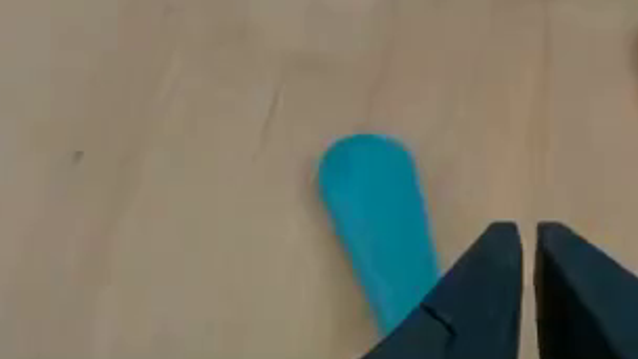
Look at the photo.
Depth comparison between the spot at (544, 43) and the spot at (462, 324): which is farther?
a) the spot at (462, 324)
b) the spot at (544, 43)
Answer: b) the spot at (544, 43)
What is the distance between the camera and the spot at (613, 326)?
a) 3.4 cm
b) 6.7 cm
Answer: b) 6.7 cm
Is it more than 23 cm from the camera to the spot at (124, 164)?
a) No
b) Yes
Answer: a) No
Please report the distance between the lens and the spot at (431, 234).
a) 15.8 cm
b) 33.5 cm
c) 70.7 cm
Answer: a) 15.8 cm
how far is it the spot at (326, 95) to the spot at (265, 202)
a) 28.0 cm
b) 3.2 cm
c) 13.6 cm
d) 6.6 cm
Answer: b) 3.2 cm
